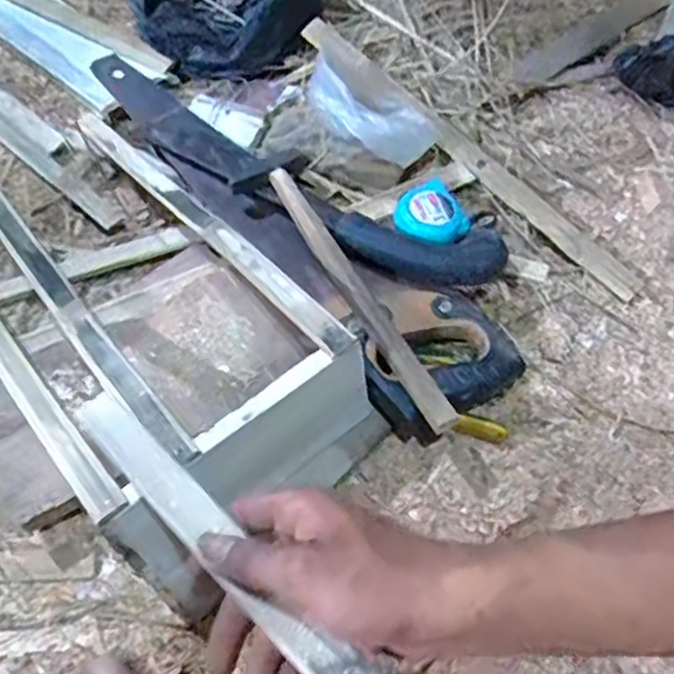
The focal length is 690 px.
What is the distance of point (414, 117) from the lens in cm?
64.0

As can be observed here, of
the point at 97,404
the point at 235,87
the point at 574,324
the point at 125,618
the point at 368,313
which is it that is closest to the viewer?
the point at 97,404

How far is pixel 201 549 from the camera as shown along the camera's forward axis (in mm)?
344

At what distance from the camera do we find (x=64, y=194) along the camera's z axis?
63.7 cm

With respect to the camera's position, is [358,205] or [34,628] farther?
[358,205]

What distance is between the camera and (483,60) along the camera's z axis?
727mm

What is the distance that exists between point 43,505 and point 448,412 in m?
0.281

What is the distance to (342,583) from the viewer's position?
296 millimetres

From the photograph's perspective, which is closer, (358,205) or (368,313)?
(368,313)

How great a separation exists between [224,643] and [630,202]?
1.861ft

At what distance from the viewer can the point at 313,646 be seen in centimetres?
31.6

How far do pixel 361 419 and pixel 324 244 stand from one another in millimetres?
144

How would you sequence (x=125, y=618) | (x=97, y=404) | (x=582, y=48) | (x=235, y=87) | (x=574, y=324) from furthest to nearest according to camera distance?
(x=582, y=48) → (x=235, y=87) → (x=574, y=324) → (x=125, y=618) → (x=97, y=404)

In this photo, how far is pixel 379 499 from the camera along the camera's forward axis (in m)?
0.512

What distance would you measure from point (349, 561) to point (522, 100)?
581 mm

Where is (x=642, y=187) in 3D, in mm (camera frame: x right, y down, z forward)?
(303, -148, 681)

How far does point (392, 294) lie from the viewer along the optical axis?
22.08 inches

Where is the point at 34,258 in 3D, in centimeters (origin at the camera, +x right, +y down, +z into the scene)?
(-24.1, -6.3, 54.8)

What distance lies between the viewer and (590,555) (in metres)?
0.297

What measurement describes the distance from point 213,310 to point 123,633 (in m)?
0.234

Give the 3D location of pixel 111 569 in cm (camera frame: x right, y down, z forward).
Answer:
(-15.7, 16.1, 47.8)

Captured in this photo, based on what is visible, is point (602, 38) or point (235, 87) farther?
point (602, 38)

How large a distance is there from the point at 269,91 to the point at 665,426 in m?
0.482
